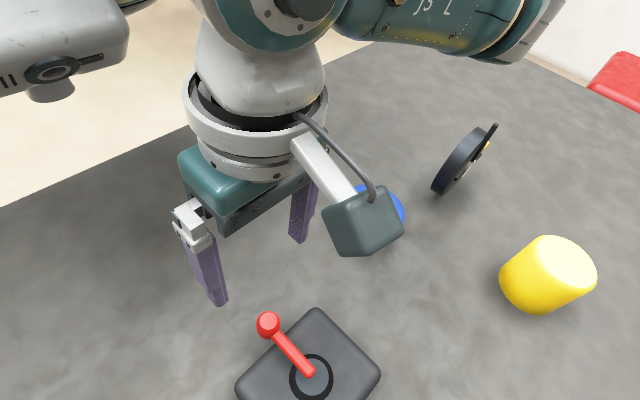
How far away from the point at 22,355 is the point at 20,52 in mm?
342

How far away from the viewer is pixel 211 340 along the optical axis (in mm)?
421

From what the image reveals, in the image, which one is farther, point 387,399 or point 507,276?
point 507,276

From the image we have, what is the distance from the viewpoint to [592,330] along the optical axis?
49.9 centimetres

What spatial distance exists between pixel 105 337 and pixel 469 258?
20.89 inches

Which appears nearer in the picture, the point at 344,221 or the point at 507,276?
the point at 344,221

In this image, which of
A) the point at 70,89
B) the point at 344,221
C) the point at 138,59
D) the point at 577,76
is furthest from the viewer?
the point at 577,76

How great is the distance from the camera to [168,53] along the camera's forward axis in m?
2.217

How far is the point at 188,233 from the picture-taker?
18.6cm

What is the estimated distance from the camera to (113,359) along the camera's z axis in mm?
394

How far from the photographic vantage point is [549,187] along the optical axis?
2.241ft

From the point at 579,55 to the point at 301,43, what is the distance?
3.542 metres

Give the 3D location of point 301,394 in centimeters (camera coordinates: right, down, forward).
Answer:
(-2.0, 21.4, 36.8)

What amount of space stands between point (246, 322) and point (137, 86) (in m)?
1.990

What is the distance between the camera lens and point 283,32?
0.112 meters

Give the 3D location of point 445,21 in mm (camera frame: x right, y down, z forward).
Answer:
(63, -89, 167)

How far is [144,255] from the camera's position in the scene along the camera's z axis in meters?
0.478

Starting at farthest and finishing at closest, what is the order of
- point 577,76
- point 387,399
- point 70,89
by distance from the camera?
1. point 577,76
2. point 387,399
3. point 70,89

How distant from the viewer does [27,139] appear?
1.611 meters

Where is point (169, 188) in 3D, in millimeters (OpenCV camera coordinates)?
(-250, -19, 556)

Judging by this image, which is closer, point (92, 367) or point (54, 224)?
point (92, 367)

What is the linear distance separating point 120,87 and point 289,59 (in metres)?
2.221

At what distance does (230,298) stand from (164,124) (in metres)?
1.613
